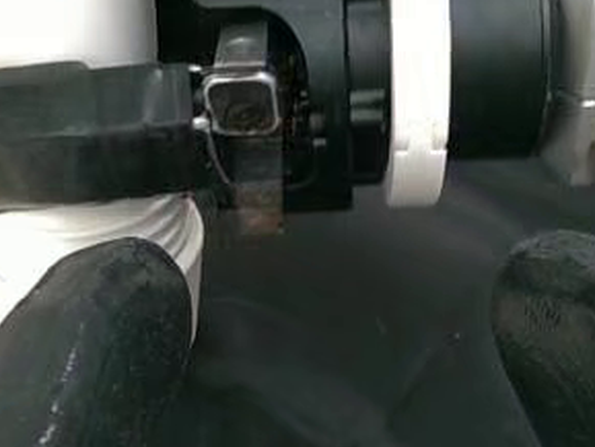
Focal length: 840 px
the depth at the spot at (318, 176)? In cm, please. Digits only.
14.3

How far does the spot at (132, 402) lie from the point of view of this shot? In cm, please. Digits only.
7.4

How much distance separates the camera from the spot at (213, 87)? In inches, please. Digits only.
5.1

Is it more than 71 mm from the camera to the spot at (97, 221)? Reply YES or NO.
YES.

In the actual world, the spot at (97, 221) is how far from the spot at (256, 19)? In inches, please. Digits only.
1.8

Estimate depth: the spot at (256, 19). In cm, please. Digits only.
13.4

